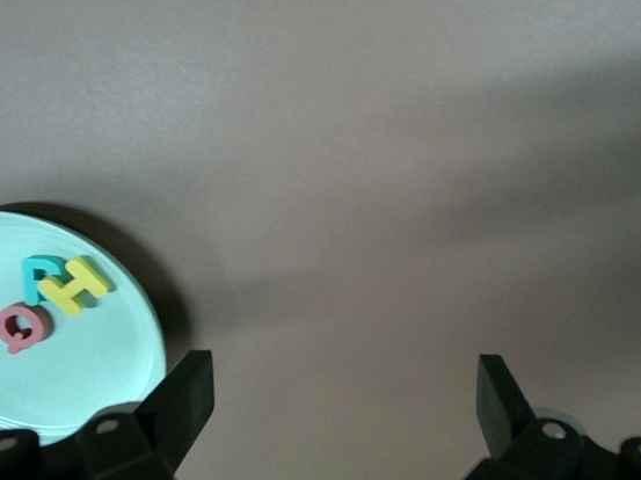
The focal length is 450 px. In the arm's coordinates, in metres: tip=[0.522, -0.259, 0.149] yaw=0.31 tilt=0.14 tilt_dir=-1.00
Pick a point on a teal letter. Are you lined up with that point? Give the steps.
Teal letter: pixel (41, 269)
Spot straight below the gripper: (351, 247)
Gap right in the image ≈ -0.213 m
Gap up in the image ≈ -0.009 m
Image right, in the arm's axes = (cos(yaw), sin(yaw)) = (cos(0.31), sin(0.31)) = (0.952, 0.305)
Image up, in the arm's axes = (-sin(yaw), cos(yaw)) = (-0.305, 0.952)
Move = gap right × image right + gap up × image up = -0.213 × (0.952, 0.305) + (-0.009) × (-0.305, 0.952) = (-0.200, -0.074) m
Target = tip + move = (0.522, -0.259) + (-0.200, -0.074) = (0.322, -0.333) m
Distance to move = √((-0.200)² + (-0.074)²) = 0.213 m
Lined up (within 0.02 m)? 0.213 ≥ 0.02, so no
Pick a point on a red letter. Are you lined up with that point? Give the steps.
Red letter: pixel (23, 327)
Spot straight below the gripper: (351, 247)
Gap right in the image ≈ -0.234 m
Gap up in the image ≈ -0.052 m
Image right, in the arm's axes = (cos(yaw), sin(yaw)) = (cos(0.31), sin(0.31)) = (0.952, 0.305)
Image up, in the arm's axes = (-sin(yaw), cos(yaw)) = (-0.305, 0.952)
Move = gap right × image right + gap up × image up = -0.234 × (0.952, 0.305) + (-0.052) × (-0.305, 0.952) = (-0.207, -0.121) m
Target = tip + move = (0.522, -0.259) + (-0.207, -0.121) = (0.315, -0.380) m
Distance to move = √((-0.207)² + (-0.121)²) = 0.240 m
Lined up (within 0.02 m)? 0.240 ≥ 0.02, so no
